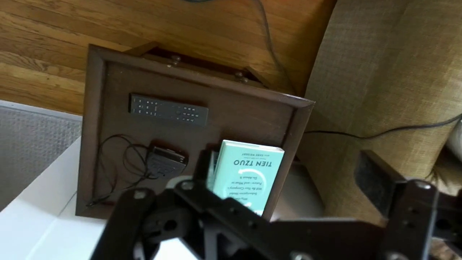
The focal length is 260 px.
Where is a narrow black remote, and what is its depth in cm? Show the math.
Pixel: (149, 107)
Edges: (130, 103), (207, 116)
Size in the image = √((207 − 130)² + (116 − 103)²) = 78 px
Actual size ≈ 17.4 cm
Depth = focal length × actual size ÷ size in the image = 260 × 17.4 ÷ 78 = 58.0 cm
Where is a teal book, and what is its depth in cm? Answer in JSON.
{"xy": [247, 161], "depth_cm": 65.0}
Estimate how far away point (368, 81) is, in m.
0.84
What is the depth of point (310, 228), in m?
0.09
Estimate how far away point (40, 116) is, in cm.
124.2
